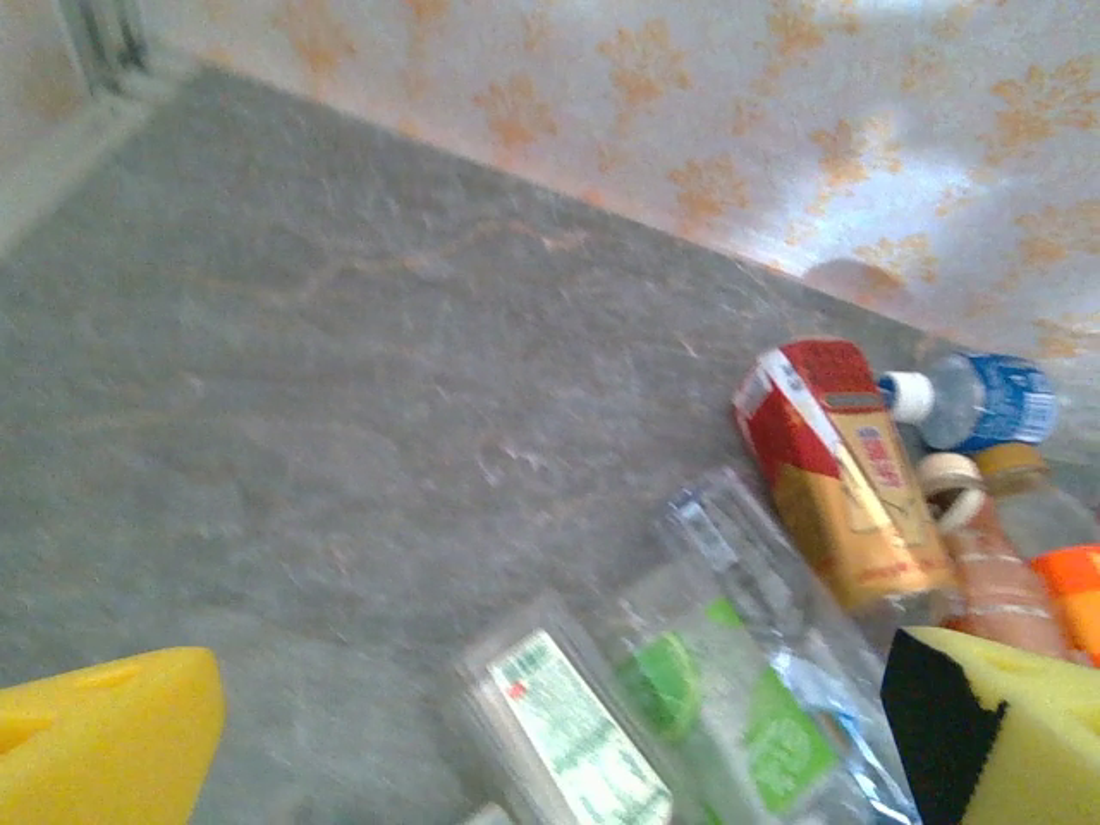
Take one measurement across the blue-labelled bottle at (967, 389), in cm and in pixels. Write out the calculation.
True size ≈ 5.9 cm
Edge pixels: (967, 353), (967, 451)
Size in the image = 451 - 353 = 98 px
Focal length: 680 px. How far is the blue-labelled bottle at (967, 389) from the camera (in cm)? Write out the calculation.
Distance from the camera = focal length × true size / size in the image = 680 × 5.9 / 98 = 40.9 cm
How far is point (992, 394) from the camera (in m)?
0.391
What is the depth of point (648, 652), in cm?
26.2
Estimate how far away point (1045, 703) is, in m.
0.067
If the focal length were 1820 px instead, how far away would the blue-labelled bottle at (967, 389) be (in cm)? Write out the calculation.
Distance from the camera = focal length × true size / size in the image = 1820 × 5.9 / 98 = 109.6 cm
